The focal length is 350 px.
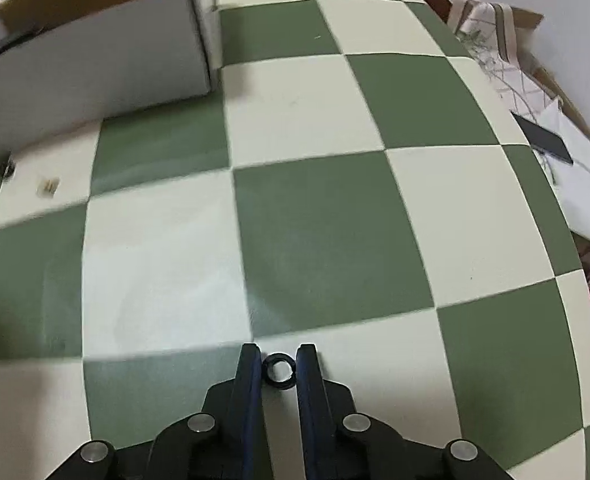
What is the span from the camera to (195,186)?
159 millimetres

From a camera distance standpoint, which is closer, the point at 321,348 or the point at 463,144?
the point at 321,348

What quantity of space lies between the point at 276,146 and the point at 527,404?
172 millimetres

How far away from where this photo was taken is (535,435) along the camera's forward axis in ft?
0.370

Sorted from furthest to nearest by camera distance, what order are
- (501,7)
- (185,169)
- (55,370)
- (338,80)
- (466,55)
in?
(501,7) → (466,55) → (338,80) → (185,169) → (55,370)

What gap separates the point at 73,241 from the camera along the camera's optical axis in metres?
0.148

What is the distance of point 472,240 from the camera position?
150 mm

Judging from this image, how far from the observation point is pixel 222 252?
146mm

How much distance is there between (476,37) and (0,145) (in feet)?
2.440

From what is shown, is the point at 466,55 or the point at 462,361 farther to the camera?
the point at 466,55

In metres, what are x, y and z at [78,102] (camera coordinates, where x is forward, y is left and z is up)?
(0.162, 0.122, 0.081)

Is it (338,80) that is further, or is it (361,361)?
(338,80)

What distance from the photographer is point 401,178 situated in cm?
16.2

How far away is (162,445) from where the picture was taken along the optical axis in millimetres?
60

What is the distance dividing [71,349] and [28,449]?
2.33 inches

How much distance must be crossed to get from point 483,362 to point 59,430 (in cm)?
18.9

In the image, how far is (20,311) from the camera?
0.434 ft

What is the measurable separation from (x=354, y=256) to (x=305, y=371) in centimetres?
6.1

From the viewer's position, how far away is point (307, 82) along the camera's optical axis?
188 millimetres

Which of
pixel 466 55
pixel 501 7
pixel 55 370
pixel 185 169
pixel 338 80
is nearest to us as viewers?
pixel 55 370

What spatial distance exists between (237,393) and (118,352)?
73 millimetres

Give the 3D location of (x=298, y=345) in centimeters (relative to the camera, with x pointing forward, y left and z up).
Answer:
(12.1, -0.2, -3.8)

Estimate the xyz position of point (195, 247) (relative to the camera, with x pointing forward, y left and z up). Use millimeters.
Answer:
(147, 43, -3)
